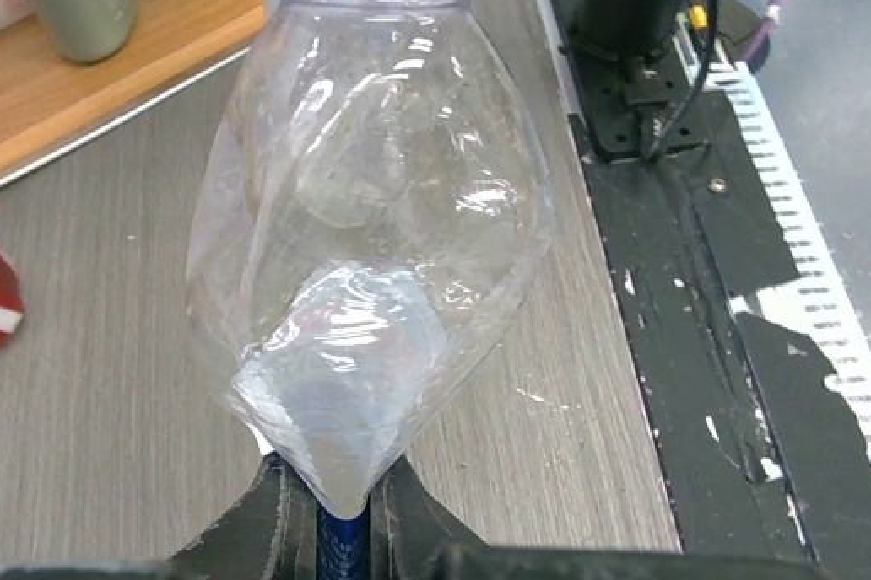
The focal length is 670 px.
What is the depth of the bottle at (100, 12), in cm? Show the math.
True size ~ 6.5 cm
Edges: (37, 12), (135, 12)
Size in pixels = 135 - 37 = 98 px
Depth = focal length * true size / size in pixels = 670 * 6.5 / 98 = 44.4 cm
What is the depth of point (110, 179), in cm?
44.0
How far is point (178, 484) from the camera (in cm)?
35.5
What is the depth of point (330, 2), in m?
0.093
